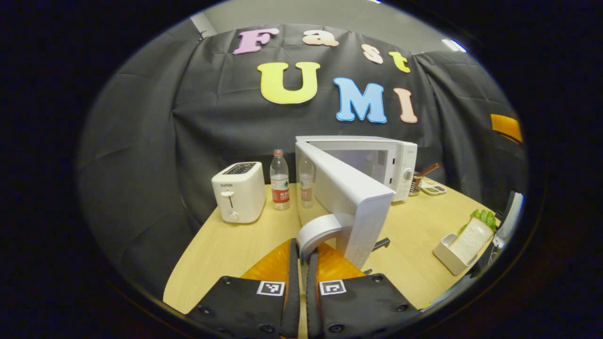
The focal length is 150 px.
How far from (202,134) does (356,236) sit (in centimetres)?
83.5

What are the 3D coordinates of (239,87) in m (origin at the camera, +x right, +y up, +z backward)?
(-0.333, 0.509, -0.630)

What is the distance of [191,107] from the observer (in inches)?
23.12

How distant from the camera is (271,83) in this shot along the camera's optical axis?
2.182 feet

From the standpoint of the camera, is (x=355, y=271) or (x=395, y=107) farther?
(x=395, y=107)

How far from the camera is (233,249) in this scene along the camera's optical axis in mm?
321

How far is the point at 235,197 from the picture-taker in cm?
41.1

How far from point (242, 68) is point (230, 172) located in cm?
69.8

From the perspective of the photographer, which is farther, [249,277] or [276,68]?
[276,68]

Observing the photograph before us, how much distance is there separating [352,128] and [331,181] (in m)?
0.787

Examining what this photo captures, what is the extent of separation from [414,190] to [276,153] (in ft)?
2.107

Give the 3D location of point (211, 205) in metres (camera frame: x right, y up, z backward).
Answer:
(-0.551, -0.233, -0.782)

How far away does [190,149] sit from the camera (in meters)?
0.649

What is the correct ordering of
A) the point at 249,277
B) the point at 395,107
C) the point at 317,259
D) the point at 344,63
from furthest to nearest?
1. the point at 395,107
2. the point at 344,63
3. the point at 317,259
4. the point at 249,277

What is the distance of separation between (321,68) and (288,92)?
290mm

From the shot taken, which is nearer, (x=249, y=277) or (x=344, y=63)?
(x=249, y=277)

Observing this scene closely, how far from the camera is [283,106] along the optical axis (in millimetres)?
715

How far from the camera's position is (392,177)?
0.501 meters

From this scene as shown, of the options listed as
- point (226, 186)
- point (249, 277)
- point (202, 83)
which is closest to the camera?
point (249, 277)

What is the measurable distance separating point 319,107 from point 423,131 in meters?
0.902

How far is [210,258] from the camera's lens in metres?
0.269

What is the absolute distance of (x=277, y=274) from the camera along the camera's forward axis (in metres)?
0.079

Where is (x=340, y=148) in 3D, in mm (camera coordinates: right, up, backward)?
(109, 76, -407)
